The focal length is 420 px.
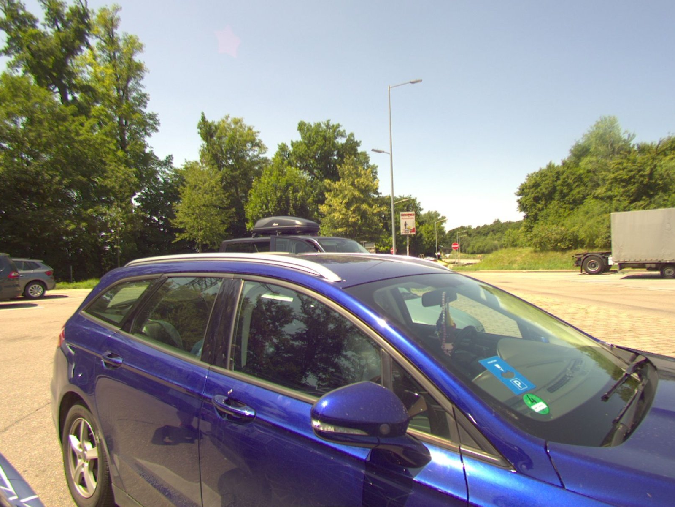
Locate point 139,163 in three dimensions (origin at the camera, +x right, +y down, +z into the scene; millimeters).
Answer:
(-17195, -7602, 36158)

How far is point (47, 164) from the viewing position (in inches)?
965

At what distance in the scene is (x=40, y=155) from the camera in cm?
2495

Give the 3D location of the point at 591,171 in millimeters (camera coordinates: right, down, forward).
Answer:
(28583, -8973, 47987)

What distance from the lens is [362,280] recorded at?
2.49 meters

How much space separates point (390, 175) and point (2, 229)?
23.2 m

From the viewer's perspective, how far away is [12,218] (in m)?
23.2

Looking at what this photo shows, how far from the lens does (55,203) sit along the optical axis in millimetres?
26805

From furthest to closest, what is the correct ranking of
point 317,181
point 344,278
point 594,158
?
point 317,181 > point 594,158 > point 344,278

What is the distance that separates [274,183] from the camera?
35123 mm

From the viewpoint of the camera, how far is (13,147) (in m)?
26.6

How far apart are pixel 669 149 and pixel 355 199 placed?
35.8 m

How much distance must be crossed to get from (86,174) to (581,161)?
1949 inches

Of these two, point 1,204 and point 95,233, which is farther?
point 95,233

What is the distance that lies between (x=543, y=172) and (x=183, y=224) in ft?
127

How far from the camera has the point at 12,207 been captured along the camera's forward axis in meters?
24.1

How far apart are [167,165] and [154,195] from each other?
6.35m

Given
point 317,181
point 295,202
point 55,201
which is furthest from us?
point 317,181

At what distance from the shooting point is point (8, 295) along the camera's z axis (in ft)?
42.3

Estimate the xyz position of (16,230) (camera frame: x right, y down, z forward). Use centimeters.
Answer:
(-1813, -129, 2337)

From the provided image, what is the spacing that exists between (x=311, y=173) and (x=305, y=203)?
37555 mm

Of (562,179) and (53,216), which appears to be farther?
(562,179)

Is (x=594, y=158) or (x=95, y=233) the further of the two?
(x=594, y=158)
